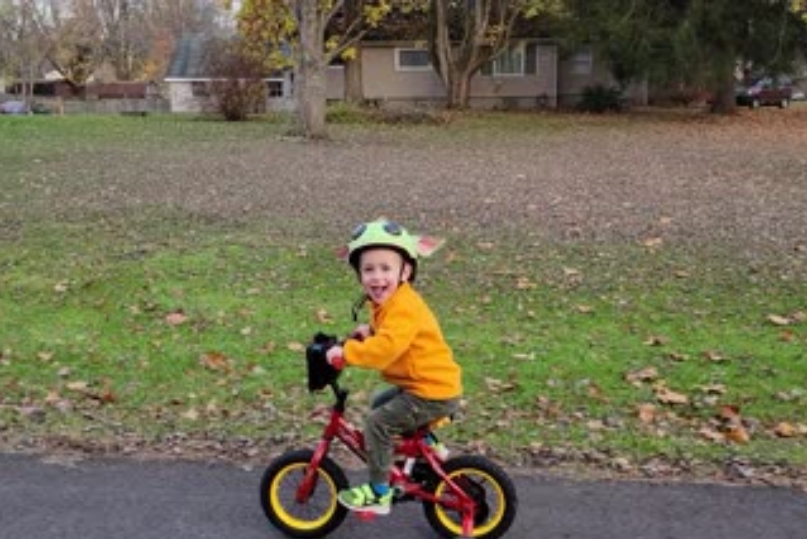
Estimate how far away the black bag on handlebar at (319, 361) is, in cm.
428.3
